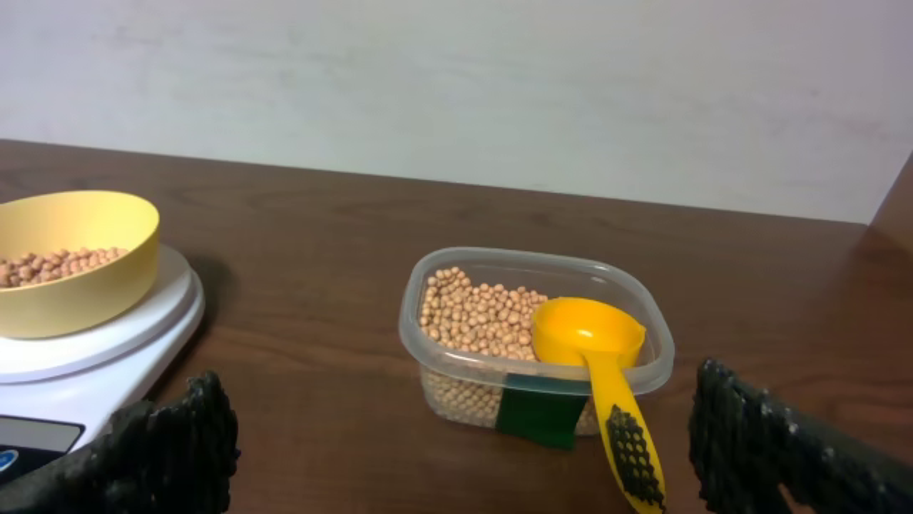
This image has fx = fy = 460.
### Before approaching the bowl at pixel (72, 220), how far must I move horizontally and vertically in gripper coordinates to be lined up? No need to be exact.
273 millimetres to the left, 42 millimetres down

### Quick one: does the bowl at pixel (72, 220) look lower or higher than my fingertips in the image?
higher

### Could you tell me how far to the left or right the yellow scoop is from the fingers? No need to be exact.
85 millimetres to the right

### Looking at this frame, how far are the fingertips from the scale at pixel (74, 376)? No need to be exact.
285 millimetres

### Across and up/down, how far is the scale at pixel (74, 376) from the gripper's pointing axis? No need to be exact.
223 millimetres to the left, 106 millimetres down

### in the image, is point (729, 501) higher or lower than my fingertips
lower

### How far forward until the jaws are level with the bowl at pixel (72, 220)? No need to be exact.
234 millimetres

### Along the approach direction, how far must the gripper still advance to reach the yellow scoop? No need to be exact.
173 millimetres

